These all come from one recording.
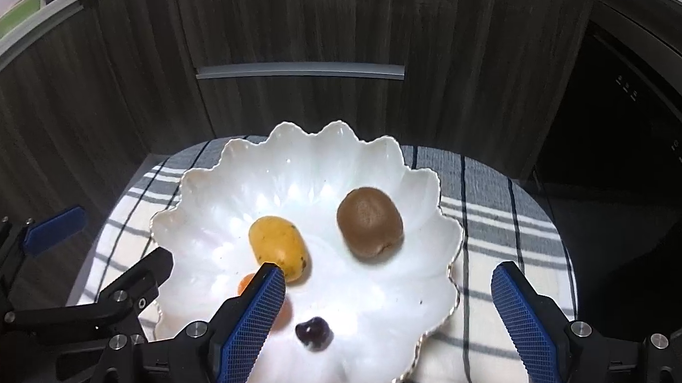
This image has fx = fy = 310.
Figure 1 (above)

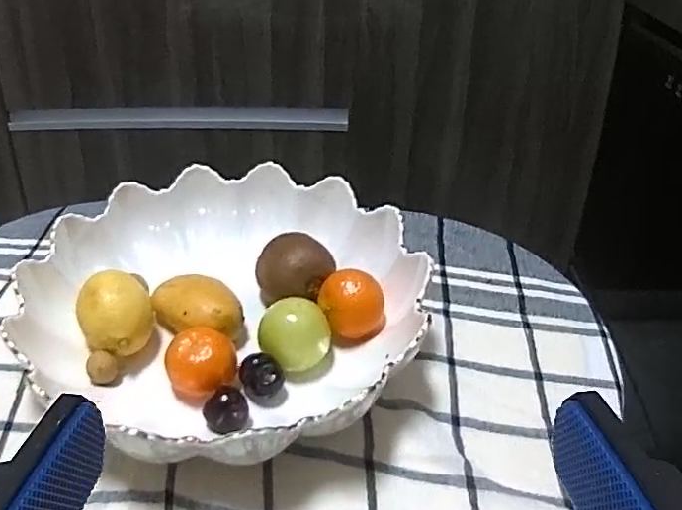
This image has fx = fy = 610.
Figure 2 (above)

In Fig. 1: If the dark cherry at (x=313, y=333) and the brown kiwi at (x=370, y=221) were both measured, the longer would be the brown kiwi.
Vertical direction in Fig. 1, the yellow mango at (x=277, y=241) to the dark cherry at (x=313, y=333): down.
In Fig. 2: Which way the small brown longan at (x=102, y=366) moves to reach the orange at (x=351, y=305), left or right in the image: right.
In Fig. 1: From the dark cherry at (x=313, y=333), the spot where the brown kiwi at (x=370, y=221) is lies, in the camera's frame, 42 millimeters to the right, 84 millimeters up and 52 millimeters forward.
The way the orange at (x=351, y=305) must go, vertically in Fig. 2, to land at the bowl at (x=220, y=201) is up.
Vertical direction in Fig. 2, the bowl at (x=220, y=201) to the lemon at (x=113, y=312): down.
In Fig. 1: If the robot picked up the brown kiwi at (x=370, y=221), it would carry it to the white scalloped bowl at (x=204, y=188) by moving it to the left in the frame.
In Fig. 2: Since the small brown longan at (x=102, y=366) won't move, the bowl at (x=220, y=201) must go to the left in the image to meet it.
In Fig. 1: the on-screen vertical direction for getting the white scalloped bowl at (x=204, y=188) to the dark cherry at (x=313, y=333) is down
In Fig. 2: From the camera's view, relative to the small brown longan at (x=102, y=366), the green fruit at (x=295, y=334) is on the right.
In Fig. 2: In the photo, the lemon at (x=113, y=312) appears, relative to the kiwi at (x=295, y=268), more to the left.
